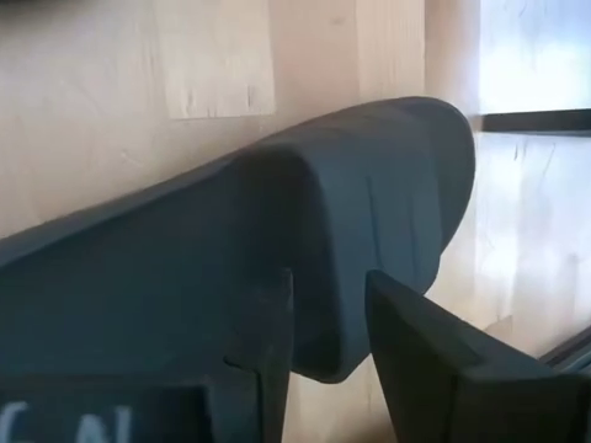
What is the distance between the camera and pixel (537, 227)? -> About 298 mm from the camera.
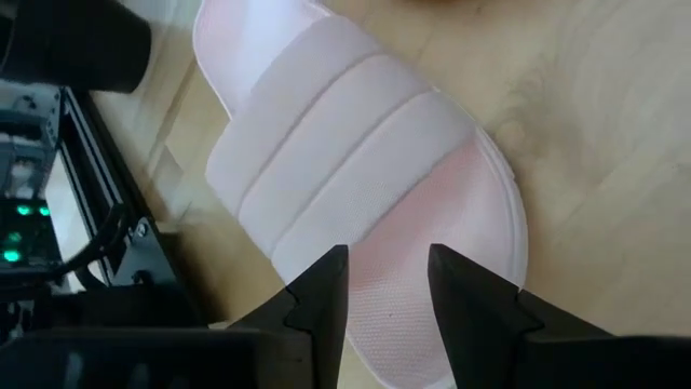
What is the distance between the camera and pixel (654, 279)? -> About 106 mm from the camera.
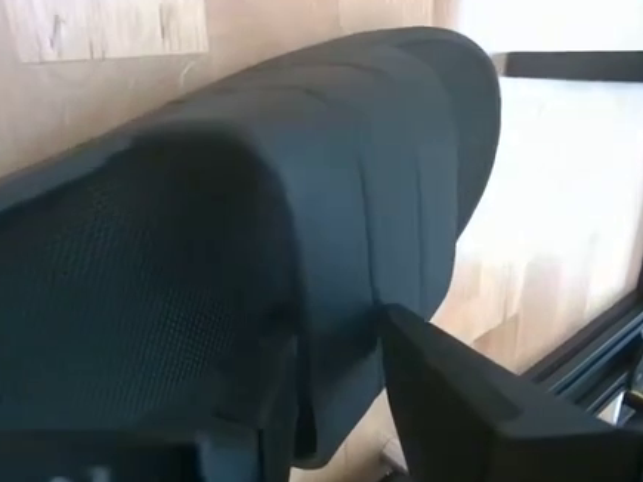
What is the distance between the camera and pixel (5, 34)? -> About 103 mm from the camera.
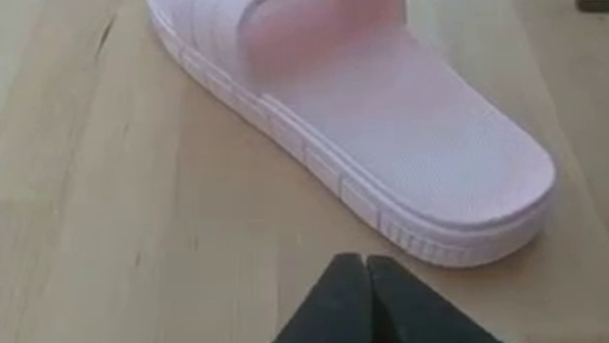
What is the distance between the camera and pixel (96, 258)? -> About 268 mm from the camera.
